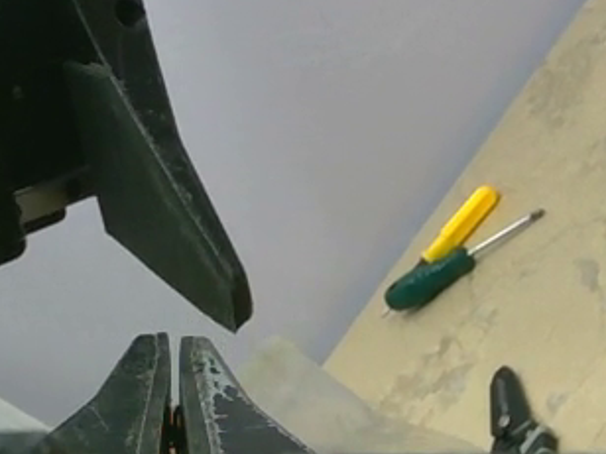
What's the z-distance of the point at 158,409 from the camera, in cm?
Around 11.1 cm.
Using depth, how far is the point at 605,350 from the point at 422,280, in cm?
Looks like 22.9 cm.
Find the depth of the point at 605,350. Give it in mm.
Depth: 525 mm.
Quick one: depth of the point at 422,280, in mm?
That's 739 mm.
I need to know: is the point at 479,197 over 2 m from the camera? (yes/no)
No.
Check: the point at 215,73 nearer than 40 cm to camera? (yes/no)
No.
